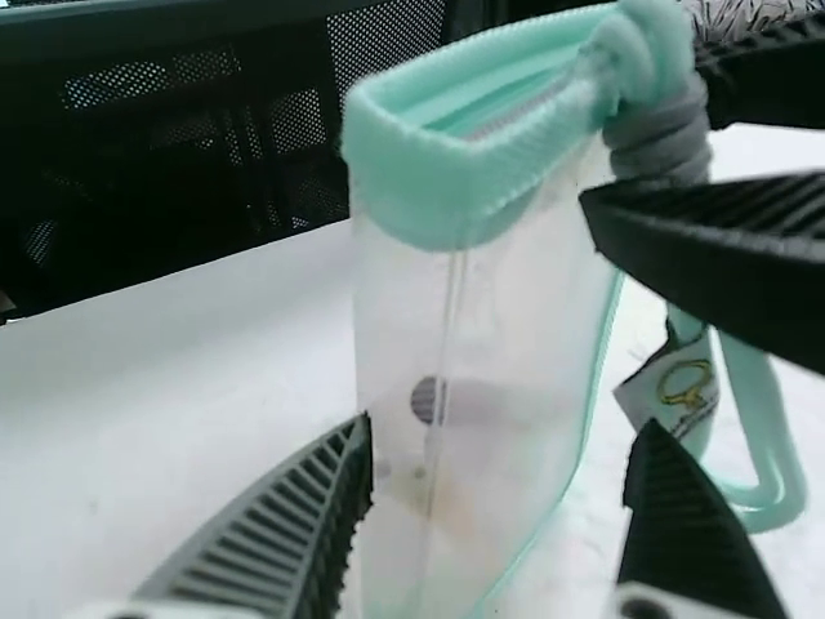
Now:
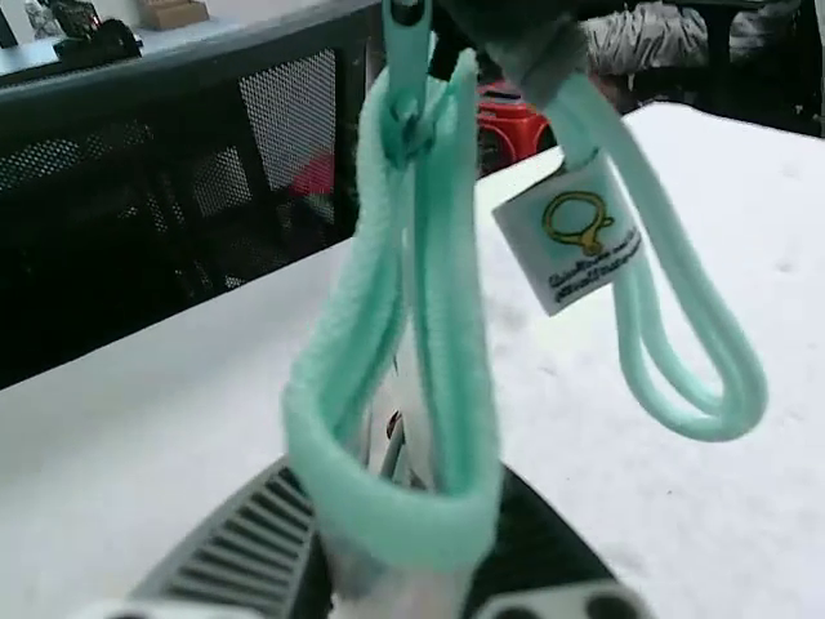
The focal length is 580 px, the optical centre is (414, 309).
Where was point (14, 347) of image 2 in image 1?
[86, 262]
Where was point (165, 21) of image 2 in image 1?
out of view
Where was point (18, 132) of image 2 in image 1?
[110, 50]
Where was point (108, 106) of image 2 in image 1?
[200, 32]
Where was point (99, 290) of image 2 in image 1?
[171, 217]
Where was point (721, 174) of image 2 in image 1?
out of view
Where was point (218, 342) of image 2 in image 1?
[281, 284]
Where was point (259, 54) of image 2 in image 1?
out of view
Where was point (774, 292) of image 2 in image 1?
out of view
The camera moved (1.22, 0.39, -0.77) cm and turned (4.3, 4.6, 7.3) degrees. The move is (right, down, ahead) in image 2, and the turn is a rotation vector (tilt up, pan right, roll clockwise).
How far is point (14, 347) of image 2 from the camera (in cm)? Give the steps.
Match in image 1: (86, 262)
Lens distortion: small
Without the rotation = (86, 262) rotated by (-4.3, -4.6, -7.3) degrees = (21, 351)
Parallax in x = 21 - 14 = 7 px, too small to triangulate
Estimated depth ≈ 51.7 cm
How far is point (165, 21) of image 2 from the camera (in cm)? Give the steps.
Match in image 1: out of view, so can't triangulate
Estimated depth ≈ 174.9 cm
